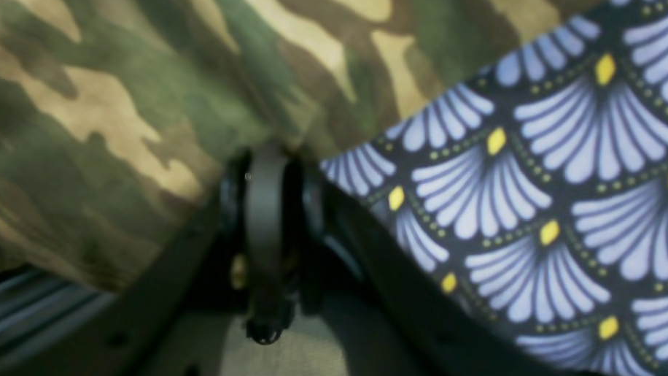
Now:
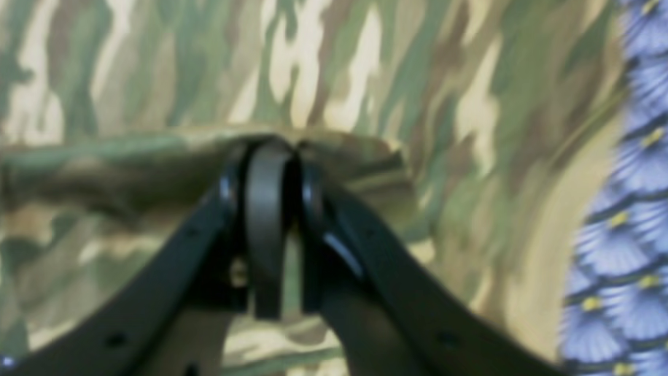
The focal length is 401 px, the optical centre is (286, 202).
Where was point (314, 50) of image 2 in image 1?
out of view
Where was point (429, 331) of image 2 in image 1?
on the gripper
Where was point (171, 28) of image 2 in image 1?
out of view
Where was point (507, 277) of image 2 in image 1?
out of view
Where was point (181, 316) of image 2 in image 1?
on the gripper
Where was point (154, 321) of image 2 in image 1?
on the gripper
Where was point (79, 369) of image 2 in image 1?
on the gripper
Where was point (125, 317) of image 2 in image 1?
on the gripper
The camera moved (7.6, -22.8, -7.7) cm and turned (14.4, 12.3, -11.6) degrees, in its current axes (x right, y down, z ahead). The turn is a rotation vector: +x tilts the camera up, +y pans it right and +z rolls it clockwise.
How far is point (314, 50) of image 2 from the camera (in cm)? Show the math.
Same point in image 1: out of view, so can't triangulate
Depth by eye ≈ 18.3 cm
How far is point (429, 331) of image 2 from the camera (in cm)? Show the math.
Same point in image 1: it moves with the camera, so can't triangulate
Depth by eye ≈ 5.8 cm
